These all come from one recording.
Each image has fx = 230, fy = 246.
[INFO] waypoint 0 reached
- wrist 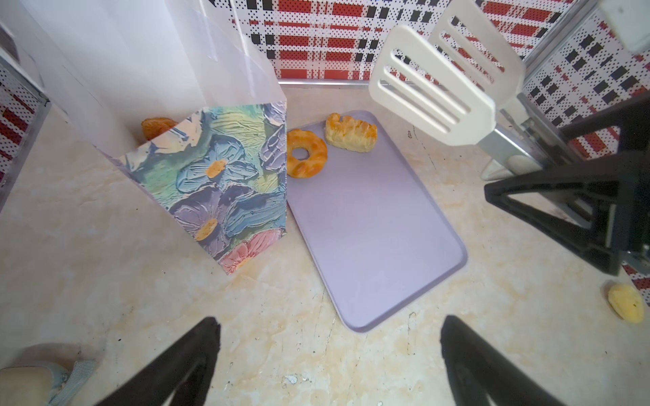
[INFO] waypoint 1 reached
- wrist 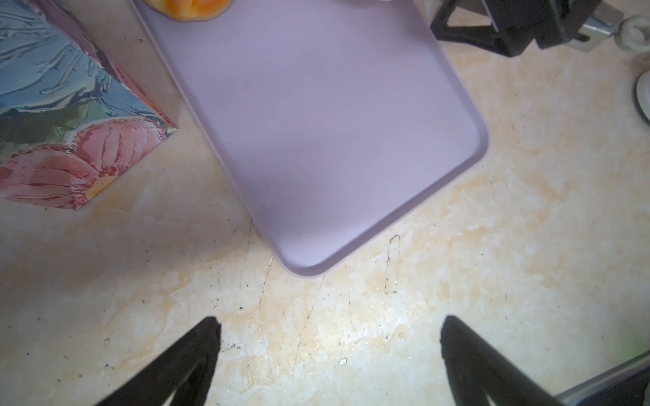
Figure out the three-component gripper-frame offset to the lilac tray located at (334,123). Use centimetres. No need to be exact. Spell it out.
right by one centimetre; up by five centimetres; forward by nineteen centimetres
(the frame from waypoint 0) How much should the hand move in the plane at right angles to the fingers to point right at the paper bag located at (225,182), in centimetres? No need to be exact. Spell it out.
left by nine centimetres; up by one centimetre
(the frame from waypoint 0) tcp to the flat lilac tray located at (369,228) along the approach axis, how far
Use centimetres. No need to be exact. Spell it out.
twenty-nine centimetres
